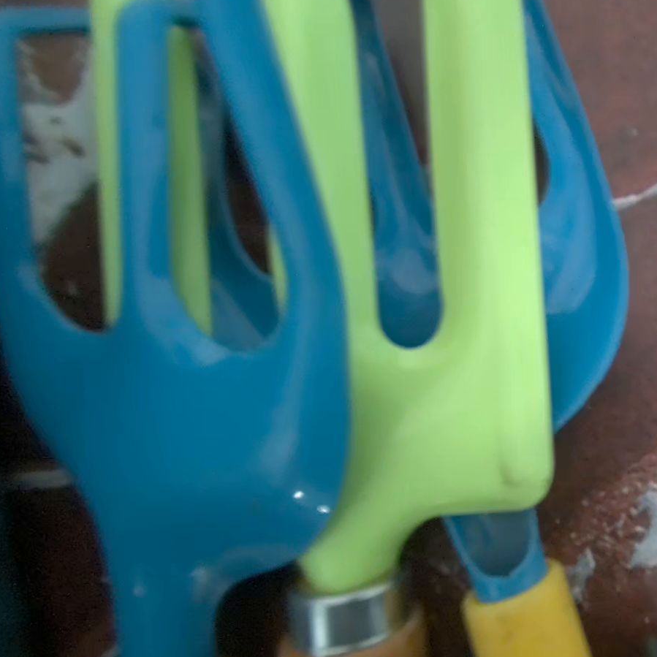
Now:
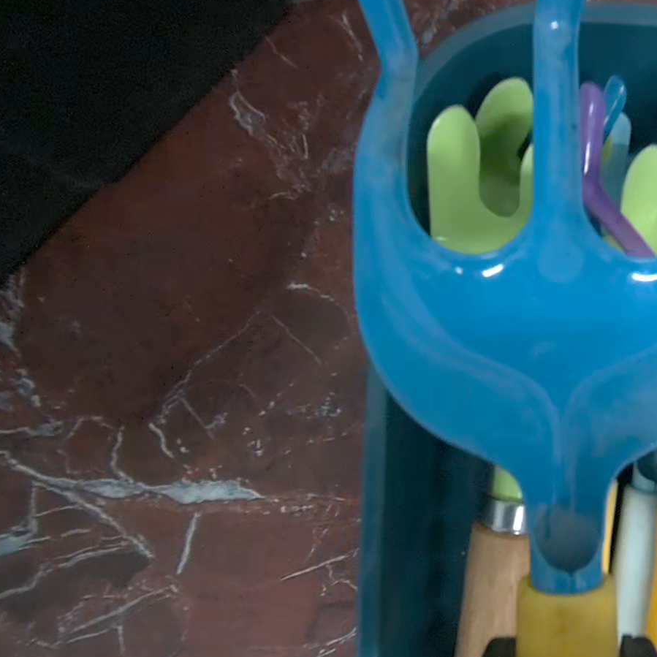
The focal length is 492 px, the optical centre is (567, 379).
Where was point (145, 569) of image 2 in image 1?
out of view
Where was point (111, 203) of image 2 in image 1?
out of view
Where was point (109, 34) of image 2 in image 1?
out of view
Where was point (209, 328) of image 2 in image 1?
out of view
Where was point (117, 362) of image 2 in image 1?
out of view
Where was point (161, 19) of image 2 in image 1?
out of view
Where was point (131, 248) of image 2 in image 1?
out of view
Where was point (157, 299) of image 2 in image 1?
out of view
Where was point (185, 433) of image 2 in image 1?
out of view
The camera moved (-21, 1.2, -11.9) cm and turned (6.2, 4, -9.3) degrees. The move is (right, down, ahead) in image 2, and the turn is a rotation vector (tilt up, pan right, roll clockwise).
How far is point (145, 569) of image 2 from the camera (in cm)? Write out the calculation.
In image 1: out of view, so can't triangulate
Depth ≈ 18.4 cm
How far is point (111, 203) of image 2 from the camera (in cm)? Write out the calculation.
In image 1: out of view, so can't triangulate
Depth ≈ 19.1 cm
